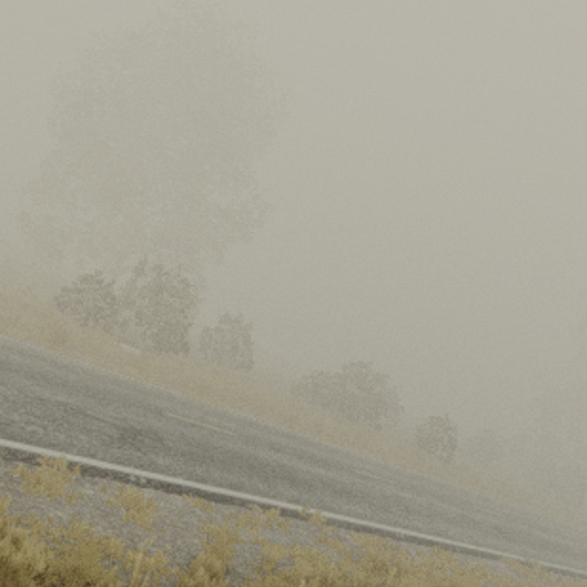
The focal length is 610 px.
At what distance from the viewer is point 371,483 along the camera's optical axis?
14.8m

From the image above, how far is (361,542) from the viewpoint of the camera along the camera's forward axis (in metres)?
9.77

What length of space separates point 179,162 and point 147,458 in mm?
31270

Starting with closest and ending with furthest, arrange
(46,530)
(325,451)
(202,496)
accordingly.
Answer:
(46,530) → (202,496) → (325,451)

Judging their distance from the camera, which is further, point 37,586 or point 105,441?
point 105,441

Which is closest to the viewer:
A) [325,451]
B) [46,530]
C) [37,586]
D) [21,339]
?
[37,586]

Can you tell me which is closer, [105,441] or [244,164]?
[105,441]

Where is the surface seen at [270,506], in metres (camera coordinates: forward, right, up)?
(9.37, -0.37, -3.46)

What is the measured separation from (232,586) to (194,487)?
102 inches

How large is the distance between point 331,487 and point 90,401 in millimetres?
5259

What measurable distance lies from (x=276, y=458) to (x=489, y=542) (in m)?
6.05

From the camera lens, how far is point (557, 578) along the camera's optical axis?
553 inches

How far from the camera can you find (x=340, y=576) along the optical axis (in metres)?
7.15

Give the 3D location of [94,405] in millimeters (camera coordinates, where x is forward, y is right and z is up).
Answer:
(10311, -3472, -1984)

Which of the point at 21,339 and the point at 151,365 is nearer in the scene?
the point at 21,339

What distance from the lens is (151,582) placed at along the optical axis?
5.44m

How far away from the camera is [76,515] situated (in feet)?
20.4

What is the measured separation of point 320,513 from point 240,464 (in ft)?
6.12

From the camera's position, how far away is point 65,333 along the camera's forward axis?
16156mm
